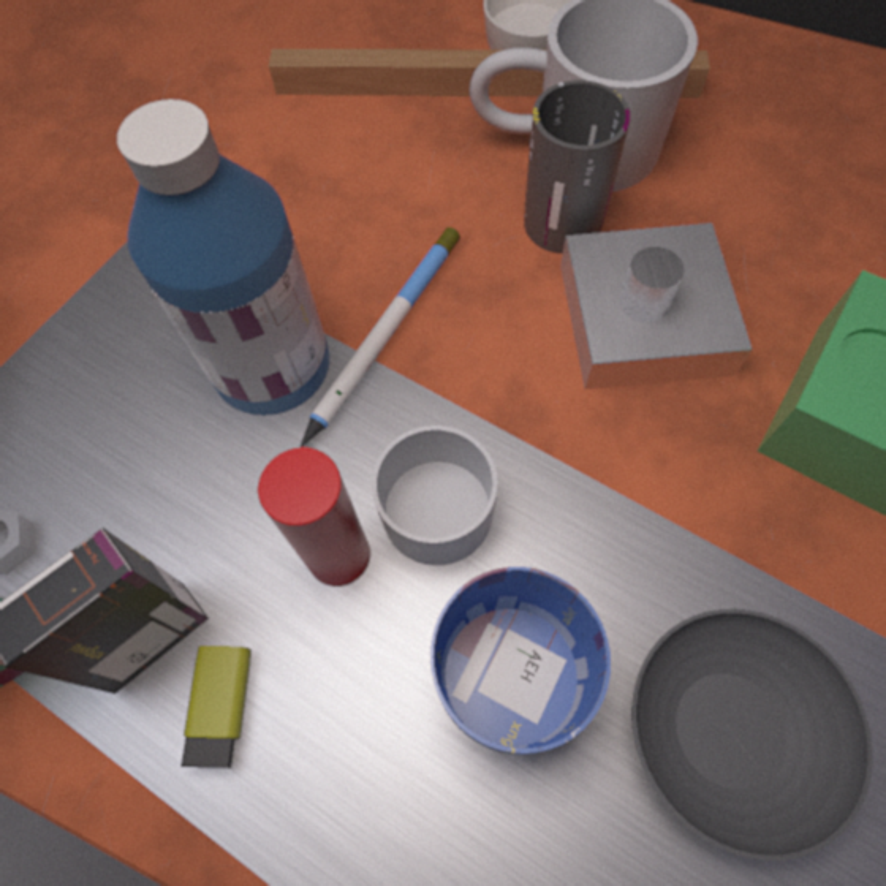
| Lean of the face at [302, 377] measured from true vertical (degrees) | 0 |
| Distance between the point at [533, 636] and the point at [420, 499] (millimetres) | 80 |
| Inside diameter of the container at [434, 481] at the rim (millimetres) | 49 |
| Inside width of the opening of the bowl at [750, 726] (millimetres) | 85 |
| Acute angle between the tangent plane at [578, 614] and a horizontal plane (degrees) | 89 |
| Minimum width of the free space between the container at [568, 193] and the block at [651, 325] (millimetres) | 7 |
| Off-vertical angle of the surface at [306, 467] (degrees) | 90 |
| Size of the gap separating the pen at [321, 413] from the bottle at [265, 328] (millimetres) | 7 |
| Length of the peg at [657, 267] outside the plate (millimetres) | 27 |
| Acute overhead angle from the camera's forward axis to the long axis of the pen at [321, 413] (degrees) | 34 |
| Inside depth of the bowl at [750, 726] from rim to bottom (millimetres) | 22 |
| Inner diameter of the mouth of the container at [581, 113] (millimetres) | 41 |
